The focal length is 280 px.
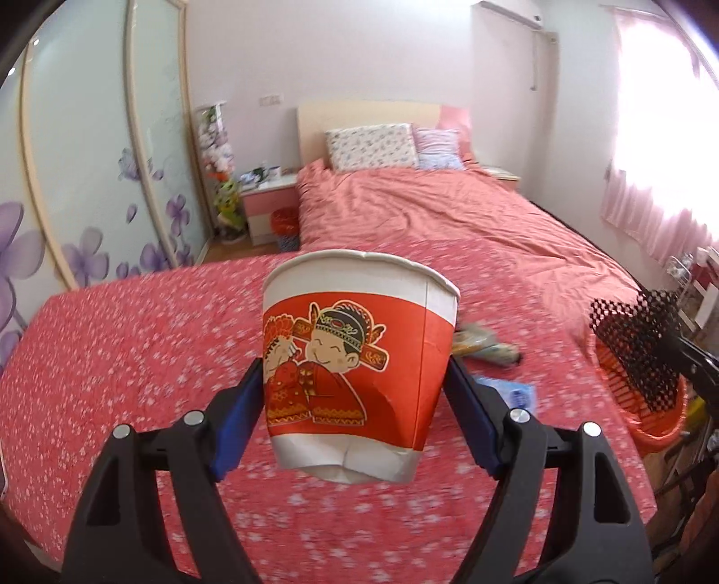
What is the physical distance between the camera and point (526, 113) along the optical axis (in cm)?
193.4

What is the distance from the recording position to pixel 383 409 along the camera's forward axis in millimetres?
83

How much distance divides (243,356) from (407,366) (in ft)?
0.853

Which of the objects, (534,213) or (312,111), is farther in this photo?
(312,111)

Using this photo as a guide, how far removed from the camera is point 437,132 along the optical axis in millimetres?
1862

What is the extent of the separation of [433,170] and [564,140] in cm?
162.9

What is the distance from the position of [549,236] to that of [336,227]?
1014 mm

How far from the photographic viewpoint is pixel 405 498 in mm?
176

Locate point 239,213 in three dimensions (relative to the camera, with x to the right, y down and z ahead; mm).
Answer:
(-909, -615, 1923)

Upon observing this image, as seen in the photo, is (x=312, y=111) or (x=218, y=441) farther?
(x=312, y=111)

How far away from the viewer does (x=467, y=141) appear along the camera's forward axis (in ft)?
6.457

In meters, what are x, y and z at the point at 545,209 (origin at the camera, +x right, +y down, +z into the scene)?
(2.025, -0.911, 2.372)

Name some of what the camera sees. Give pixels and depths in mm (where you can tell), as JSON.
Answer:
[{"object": "orange basket", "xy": [652, 422]}, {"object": "red floral tablecloth", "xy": [135, 359], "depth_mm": 281}, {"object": "blue tissue pack", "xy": [512, 393], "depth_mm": 225}, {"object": "red-and-white paper cup", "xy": [359, 359], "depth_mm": 87}]

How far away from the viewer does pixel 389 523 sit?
0.521 feet

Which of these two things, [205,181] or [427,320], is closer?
[427,320]

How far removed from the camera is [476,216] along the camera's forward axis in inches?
48.48

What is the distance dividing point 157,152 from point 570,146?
3362mm

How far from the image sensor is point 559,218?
86.97 inches
